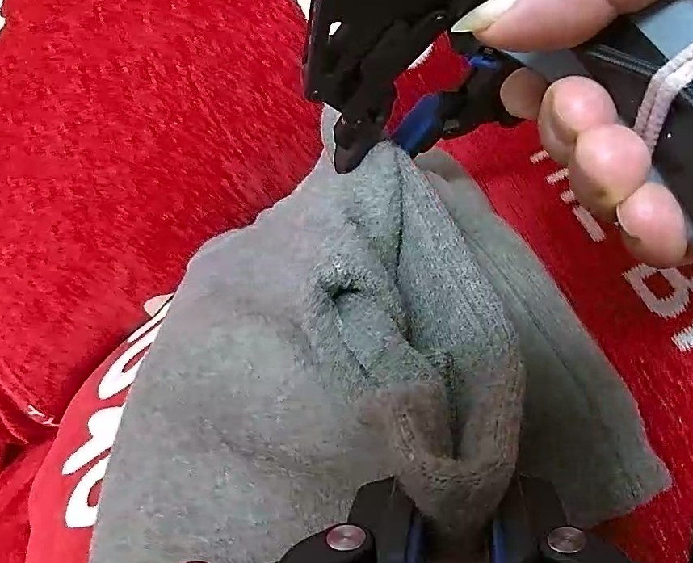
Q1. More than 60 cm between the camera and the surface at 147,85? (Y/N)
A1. N

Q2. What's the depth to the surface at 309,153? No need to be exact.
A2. I'd estimate 38 cm.

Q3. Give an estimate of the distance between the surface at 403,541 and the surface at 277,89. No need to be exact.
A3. I get 32 cm.

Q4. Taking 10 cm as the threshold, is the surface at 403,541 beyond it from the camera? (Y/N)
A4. N

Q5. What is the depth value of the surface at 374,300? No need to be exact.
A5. The camera is 15 cm from the surface at 374,300.

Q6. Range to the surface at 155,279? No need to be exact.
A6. Approximately 42 cm.

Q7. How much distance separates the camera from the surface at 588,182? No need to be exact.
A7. Depth: 9 cm.

